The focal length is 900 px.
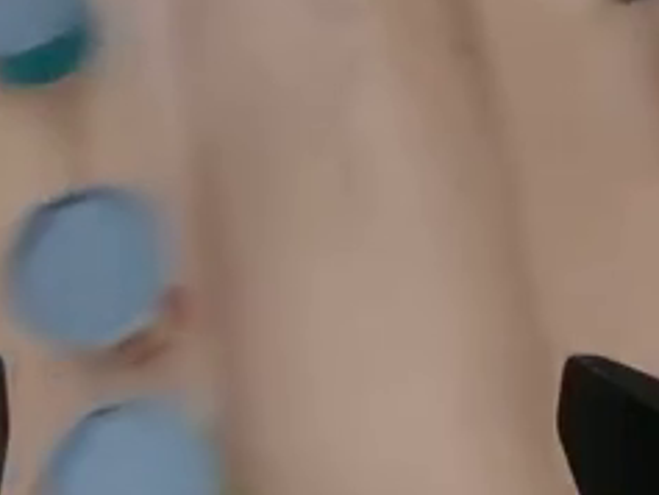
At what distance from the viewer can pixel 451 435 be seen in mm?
370

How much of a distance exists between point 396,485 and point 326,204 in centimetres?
12.1

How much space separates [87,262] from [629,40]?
26.0cm

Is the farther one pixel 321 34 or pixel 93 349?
pixel 321 34

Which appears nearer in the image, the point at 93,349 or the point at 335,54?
the point at 93,349

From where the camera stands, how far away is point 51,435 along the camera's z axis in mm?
367

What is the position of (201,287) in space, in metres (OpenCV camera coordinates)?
(-0.056, 0.017, 0.387)

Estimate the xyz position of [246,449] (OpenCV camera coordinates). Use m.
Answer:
(-0.035, 0.082, 0.368)

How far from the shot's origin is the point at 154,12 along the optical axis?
0.427 meters

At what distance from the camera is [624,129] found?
0.409 m

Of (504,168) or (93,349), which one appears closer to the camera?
(93,349)

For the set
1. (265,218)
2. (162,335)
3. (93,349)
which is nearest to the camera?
(93,349)

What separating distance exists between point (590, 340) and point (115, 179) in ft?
0.704

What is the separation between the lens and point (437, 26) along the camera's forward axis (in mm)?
424

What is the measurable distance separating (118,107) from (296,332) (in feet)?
0.444

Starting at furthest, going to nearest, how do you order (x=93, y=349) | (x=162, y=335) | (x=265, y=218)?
(x=265, y=218), (x=162, y=335), (x=93, y=349)

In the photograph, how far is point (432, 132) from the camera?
409mm

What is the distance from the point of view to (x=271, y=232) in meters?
0.395

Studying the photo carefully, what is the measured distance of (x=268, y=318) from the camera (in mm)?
383

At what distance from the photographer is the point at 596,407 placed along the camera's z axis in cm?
10.6

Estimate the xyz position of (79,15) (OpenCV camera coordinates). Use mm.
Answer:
(-115, -106, 399)

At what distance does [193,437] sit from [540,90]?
0.719 ft

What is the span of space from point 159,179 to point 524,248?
0.161 meters
